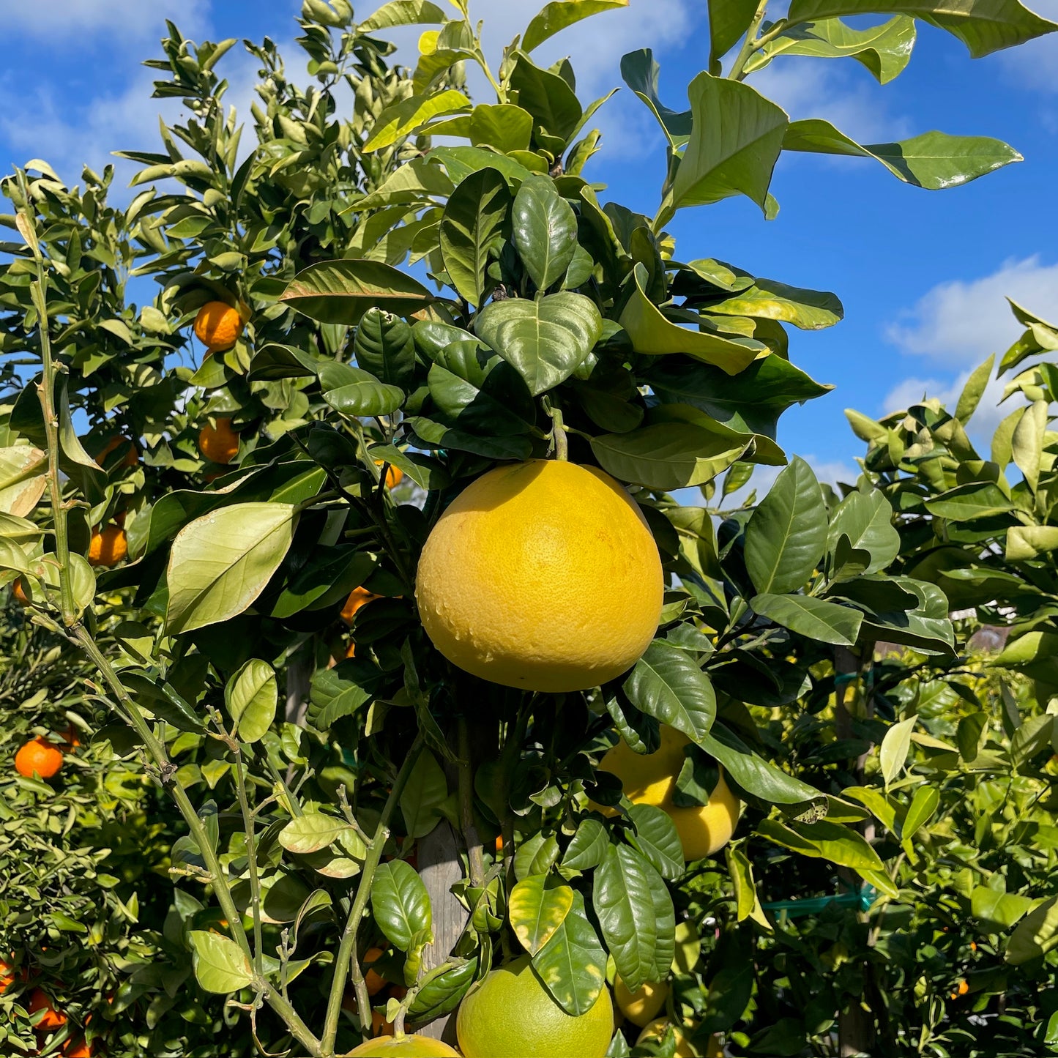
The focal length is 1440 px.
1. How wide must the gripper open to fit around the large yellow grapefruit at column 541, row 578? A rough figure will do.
About 14 centimetres
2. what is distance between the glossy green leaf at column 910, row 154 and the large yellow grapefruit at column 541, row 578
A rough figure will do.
About 35 centimetres
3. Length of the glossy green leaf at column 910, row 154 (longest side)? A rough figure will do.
About 14 centimetres
